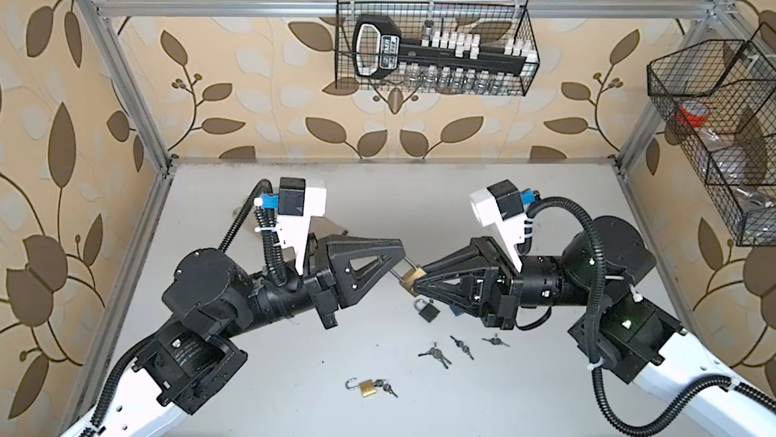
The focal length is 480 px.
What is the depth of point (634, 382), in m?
0.505
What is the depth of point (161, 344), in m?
0.486
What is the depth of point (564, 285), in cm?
52.1
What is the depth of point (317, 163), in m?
1.228
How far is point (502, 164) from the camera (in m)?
1.233
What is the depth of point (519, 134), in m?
1.207
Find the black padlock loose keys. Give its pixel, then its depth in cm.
(435, 350), 90.9 cm
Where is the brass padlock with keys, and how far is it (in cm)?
(366, 388), 86.2 cm
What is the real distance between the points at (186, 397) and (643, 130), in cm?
115.4
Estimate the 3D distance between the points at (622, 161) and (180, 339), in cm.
116.2
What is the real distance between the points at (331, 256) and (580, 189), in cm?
89.6
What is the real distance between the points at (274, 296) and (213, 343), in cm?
7.8
